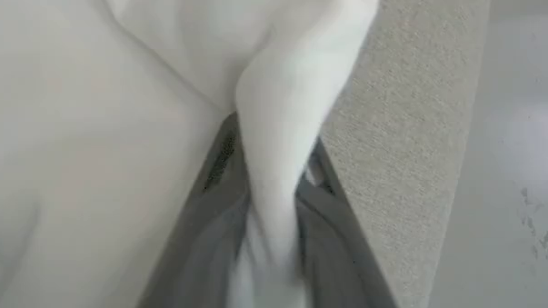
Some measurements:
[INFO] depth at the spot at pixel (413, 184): 10 inches
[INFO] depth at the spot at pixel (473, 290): 32 inches
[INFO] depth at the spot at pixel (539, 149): 38 inches
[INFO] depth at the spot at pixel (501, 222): 35 inches
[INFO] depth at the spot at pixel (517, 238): 36 inches
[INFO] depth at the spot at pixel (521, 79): 37 inches
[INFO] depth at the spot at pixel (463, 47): 11 inches
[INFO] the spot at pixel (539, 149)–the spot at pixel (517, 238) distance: 8 inches
